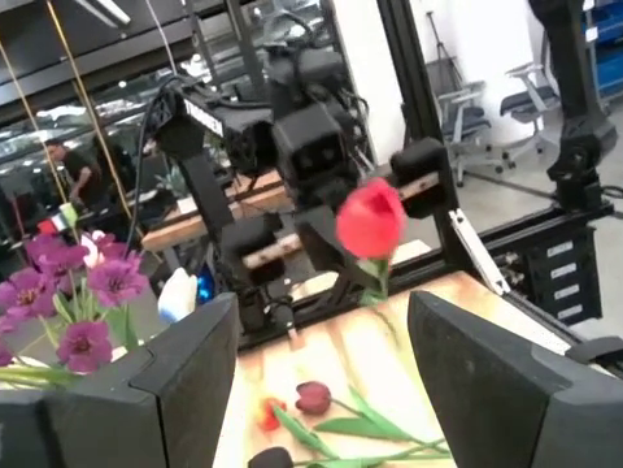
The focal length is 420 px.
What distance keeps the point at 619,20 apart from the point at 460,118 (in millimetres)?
1850

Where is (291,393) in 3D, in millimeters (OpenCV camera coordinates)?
(-28, 217, 570)

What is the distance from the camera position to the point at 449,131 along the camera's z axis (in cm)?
370.6

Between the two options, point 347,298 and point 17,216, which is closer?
point 347,298

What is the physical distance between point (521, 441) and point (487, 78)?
13.938ft

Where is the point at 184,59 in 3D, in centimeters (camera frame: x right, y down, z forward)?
(-118.4, -163.1, 386.2)

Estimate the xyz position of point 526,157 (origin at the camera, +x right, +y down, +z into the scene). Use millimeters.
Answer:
(1924, -681, 3878)

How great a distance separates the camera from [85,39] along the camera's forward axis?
11.967ft

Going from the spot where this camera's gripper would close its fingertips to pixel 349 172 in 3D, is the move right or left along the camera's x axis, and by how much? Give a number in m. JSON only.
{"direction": "right", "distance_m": 0.027}

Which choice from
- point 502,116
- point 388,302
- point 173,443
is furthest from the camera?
point 502,116

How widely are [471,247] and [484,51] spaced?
12.097ft

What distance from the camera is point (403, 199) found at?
348mm

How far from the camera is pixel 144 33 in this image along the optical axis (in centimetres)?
372.3

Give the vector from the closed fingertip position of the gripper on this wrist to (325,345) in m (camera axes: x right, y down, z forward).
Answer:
(0.017, 0.153, 0.545)

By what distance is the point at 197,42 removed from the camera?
3.82 metres

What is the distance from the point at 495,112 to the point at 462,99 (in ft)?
0.99

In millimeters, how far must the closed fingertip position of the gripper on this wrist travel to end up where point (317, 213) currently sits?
210

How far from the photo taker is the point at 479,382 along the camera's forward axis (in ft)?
0.25

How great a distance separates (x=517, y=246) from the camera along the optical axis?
743 mm

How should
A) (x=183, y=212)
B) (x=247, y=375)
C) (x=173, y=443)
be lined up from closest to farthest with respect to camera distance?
(x=173, y=443)
(x=247, y=375)
(x=183, y=212)

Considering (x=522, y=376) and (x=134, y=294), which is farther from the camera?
(x=134, y=294)

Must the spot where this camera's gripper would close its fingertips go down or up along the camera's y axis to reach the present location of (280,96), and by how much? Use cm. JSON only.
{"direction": "up", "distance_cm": 13.6}

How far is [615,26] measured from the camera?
3995 millimetres

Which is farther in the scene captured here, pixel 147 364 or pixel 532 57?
pixel 532 57

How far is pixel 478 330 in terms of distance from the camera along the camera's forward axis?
8.2 centimetres

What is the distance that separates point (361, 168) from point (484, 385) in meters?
0.30

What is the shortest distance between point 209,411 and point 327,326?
63.5 cm
